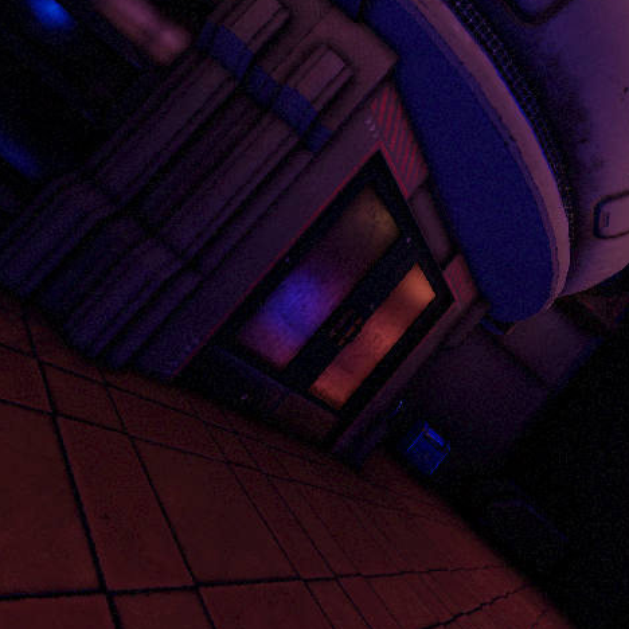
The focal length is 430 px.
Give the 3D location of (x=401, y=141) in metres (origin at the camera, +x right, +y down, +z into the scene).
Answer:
(0.75, -1.50, 3.62)

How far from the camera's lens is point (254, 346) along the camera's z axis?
4.00m

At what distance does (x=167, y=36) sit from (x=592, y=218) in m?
3.94

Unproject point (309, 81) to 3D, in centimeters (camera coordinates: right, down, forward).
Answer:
(-3, -157, 277)

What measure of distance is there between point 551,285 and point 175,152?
3716 millimetres

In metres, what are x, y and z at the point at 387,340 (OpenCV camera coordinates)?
(0.91, 0.31, 5.39)

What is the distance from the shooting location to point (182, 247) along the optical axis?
2913 millimetres

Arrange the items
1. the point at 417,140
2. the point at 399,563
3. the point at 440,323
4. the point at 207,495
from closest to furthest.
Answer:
1. the point at 207,495
2. the point at 417,140
3. the point at 399,563
4. the point at 440,323

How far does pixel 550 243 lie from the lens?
368cm

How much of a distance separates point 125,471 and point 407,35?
3.05 meters

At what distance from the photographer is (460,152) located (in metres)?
3.43

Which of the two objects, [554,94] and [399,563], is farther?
[399,563]

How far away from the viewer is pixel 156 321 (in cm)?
289

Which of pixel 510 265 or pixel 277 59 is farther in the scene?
pixel 510 265

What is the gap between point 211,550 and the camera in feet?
6.89

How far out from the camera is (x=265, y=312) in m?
3.86

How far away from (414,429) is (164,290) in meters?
9.37

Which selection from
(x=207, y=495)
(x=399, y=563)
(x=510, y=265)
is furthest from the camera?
(x=510, y=265)

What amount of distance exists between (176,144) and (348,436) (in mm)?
4220

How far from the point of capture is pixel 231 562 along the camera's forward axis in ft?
7.04

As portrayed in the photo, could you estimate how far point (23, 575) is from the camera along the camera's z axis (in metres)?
1.31

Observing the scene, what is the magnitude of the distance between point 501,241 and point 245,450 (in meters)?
3.09

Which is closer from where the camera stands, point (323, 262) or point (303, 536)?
point (303, 536)
